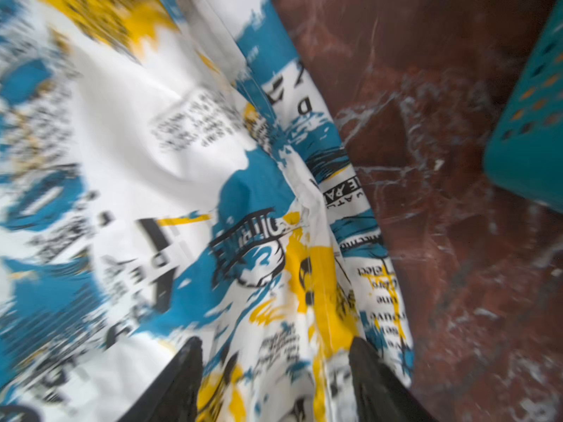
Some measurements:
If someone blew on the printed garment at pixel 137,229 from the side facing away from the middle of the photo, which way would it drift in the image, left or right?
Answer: right
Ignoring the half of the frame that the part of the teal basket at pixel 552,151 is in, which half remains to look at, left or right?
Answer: left
